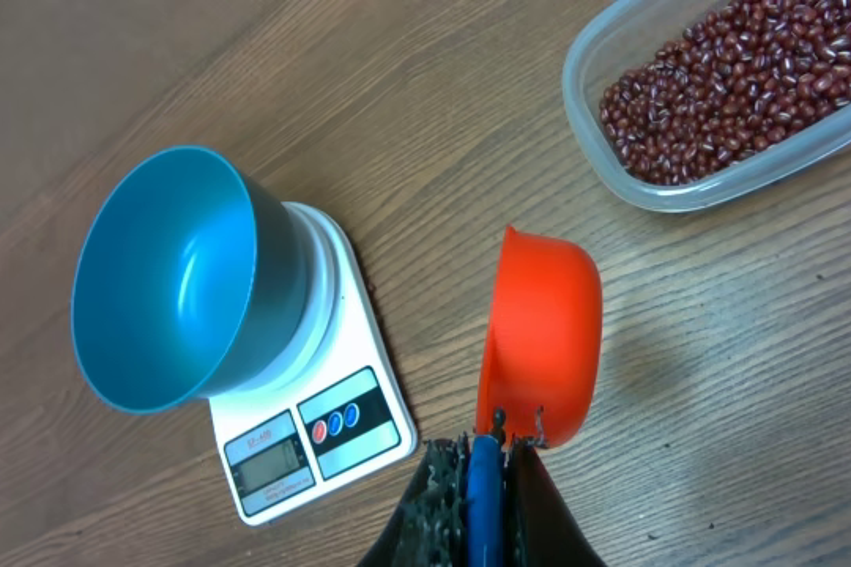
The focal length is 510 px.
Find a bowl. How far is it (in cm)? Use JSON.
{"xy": [189, 290], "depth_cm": 38.7}
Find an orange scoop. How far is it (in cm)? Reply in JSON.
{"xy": [542, 340], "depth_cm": 12.1}
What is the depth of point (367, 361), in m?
0.34
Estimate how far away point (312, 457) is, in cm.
34.7
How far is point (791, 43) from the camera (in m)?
0.25
